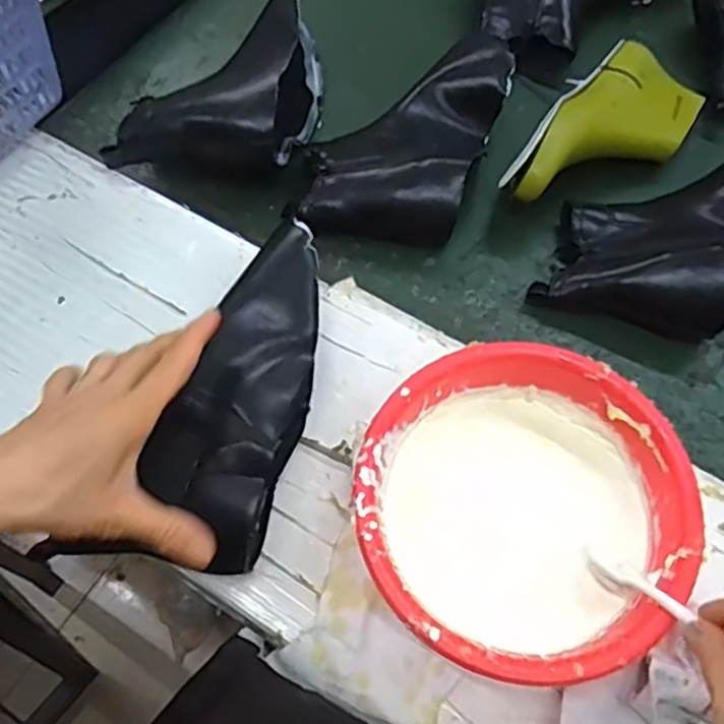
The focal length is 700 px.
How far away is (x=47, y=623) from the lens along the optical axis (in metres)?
1.153

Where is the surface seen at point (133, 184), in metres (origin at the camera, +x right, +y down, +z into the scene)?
(-0.194, -0.151, 0.596)

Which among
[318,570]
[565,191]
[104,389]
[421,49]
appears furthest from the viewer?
[421,49]

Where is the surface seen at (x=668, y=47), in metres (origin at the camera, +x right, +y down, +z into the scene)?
(0.319, -0.327, 0.729)

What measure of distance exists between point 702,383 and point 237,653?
0.411m

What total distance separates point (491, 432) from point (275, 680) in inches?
9.19

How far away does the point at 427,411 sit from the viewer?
45.3 cm

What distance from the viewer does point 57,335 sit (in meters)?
0.537

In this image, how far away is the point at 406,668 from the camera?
1.398 ft

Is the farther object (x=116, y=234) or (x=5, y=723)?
(x=5, y=723)

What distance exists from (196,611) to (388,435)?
21.88 inches

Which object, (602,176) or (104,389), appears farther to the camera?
(602,176)

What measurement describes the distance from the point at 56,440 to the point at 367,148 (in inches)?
15.14

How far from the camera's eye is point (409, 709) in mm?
418

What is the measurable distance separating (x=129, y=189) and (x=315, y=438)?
0.277 meters

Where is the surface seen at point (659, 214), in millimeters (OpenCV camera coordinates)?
(251, -125, 591)

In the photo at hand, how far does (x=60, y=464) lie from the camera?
359 mm

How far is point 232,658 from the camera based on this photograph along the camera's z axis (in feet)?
1.707

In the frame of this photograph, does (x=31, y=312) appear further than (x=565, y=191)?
No

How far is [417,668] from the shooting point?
42.6 cm

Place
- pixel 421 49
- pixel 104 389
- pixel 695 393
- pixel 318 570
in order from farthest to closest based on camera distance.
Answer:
pixel 421 49
pixel 695 393
pixel 318 570
pixel 104 389

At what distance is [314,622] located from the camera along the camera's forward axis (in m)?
0.435

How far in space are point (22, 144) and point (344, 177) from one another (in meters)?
0.281
